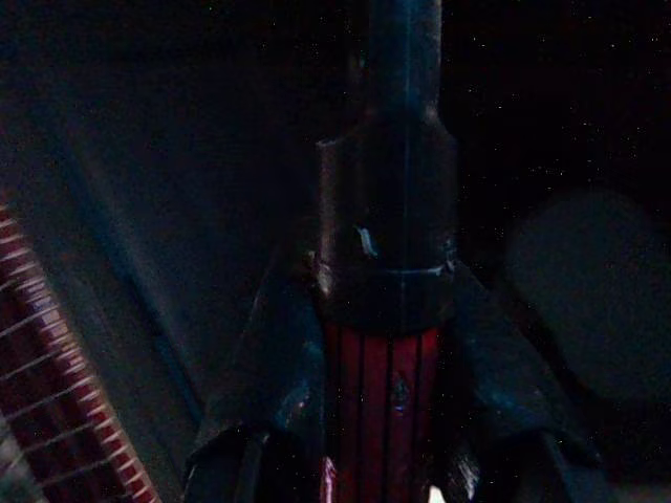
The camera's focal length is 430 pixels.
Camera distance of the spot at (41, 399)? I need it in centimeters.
58.4 cm
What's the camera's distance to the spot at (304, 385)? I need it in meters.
0.055 m
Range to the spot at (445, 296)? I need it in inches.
2.4 in
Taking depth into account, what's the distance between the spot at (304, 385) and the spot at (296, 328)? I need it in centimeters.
0.9 cm
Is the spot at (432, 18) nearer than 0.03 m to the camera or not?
Nope
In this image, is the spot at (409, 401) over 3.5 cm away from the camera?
Yep
